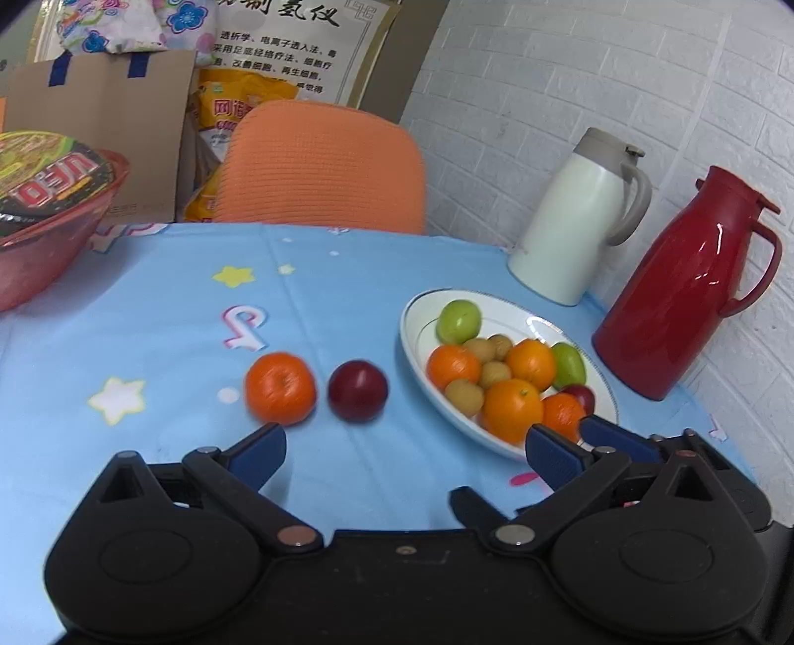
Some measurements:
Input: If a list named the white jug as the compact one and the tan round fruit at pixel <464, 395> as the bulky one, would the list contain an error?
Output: yes
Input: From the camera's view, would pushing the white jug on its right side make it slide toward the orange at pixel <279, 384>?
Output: yes
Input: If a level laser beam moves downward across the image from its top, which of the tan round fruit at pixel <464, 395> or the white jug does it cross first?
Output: the white jug
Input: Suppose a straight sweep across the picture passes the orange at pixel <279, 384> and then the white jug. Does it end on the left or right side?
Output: right
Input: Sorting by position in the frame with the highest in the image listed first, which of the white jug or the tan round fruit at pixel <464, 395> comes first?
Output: the white jug
